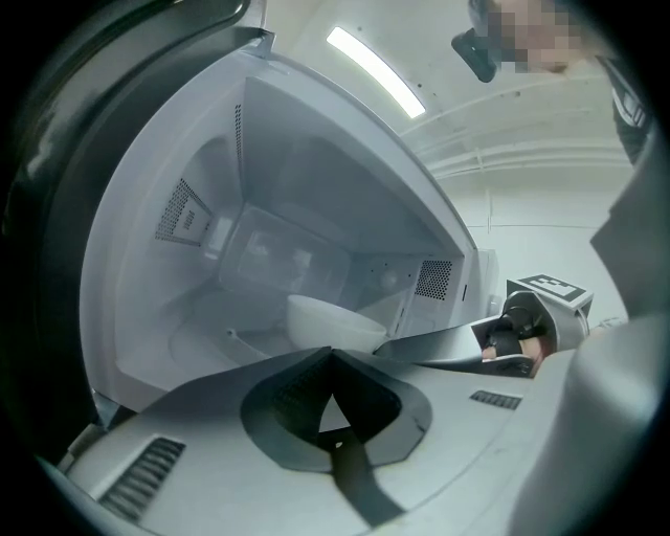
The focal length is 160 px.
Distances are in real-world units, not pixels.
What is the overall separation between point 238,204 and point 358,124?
240mm

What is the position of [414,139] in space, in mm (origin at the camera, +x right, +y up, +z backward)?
(1286, 2096, -1979)

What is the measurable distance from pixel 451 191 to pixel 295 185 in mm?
2781

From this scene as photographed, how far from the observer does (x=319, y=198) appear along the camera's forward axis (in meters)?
0.19

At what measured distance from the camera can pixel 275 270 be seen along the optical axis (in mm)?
332

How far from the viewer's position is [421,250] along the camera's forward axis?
0.22 m

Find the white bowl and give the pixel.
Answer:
(332, 319)

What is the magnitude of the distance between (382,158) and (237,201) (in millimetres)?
236

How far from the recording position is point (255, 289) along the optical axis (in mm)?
308

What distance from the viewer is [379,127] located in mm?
94

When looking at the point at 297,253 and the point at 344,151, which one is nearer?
the point at 344,151

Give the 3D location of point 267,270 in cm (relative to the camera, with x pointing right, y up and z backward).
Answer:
(-14.4, -0.4, -32.4)

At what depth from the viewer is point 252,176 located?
0.17 metres

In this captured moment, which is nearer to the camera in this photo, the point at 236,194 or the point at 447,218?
the point at 447,218

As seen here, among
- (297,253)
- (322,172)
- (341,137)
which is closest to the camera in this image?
(341,137)

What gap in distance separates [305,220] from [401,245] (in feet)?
0.59

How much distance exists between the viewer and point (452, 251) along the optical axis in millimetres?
181

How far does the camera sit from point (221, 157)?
10.5 cm
